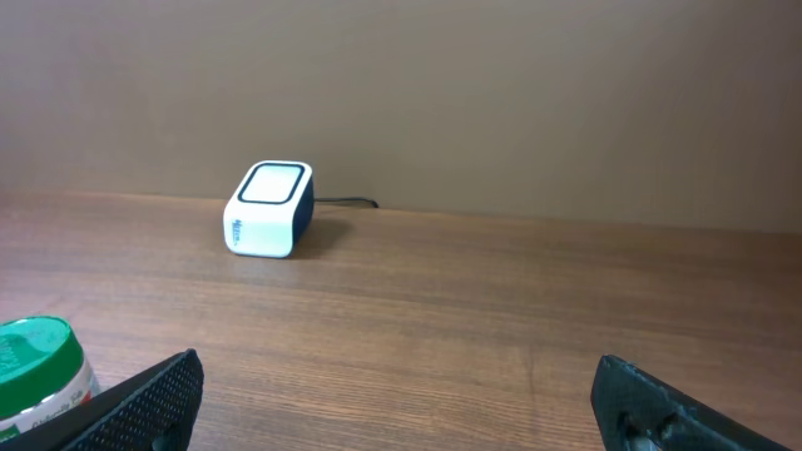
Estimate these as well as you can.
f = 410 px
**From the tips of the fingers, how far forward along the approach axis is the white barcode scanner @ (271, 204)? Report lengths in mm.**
384 millimeters

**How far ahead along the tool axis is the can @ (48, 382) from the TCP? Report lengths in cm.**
10.4 centimeters

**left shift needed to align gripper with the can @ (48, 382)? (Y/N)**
Y

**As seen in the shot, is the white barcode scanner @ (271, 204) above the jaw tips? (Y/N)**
Y

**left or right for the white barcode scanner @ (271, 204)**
left

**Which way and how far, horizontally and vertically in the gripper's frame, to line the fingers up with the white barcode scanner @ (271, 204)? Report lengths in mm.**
155 millimeters left / 112 millimeters down

